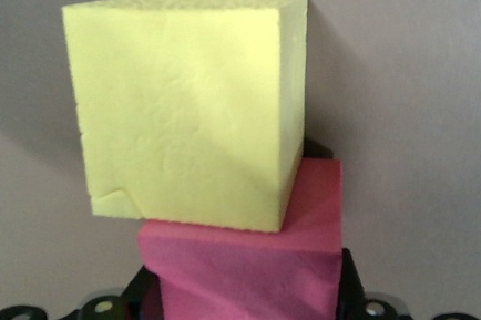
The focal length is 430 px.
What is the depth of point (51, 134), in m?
0.198
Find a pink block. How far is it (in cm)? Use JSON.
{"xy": [249, 297], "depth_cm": 12.6}
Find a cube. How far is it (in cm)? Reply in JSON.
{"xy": [188, 81], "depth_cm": 10.9}
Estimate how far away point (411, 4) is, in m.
0.154
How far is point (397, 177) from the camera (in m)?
0.175
